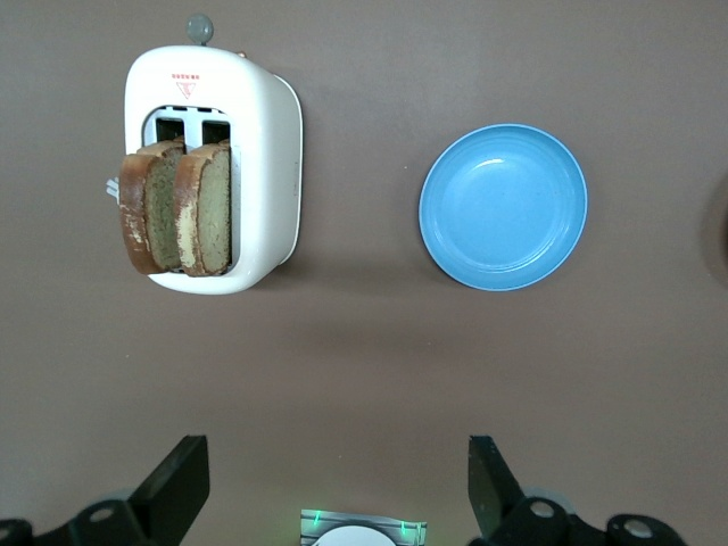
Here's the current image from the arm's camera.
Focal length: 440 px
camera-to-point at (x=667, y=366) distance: 23 in
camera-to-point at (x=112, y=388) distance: 25 in
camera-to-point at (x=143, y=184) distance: 13 in
